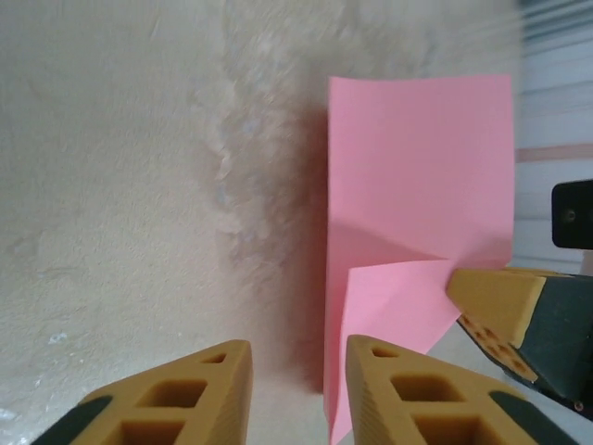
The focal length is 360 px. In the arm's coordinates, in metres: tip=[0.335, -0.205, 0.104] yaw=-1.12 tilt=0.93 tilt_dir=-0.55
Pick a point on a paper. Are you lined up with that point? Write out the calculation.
Paper: at (422, 150)
Going straight down, the gripper lands at: (140, 299)
Offset right in the picture: about 0.119 m
Offset up in the picture: about 0.071 m
Picture right, in the arm's axes = (cos(yaw), sin(yaw)) = (cos(-1.12), sin(-1.12)) = (0.436, -0.900)
Picture up, in the arm's axes = (-sin(yaw), cos(yaw)) = (0.900, 0.436)
Move = offset right * picture right + offset up * picture up = 0.119 * (0.436, -0.900) + 0.071 * (0.900, 0.436) = (0.116, -0.076) m
Target = tip + move = (0.335, -0.205) + (0.116, -0.076) = (0.451, -0.281) m
Length of the move = sqrt(0.116^2 + (-0.076)^2) = 0.139 m
Lined up (within 0.02 m)? 0.139 >= 0.02, so no
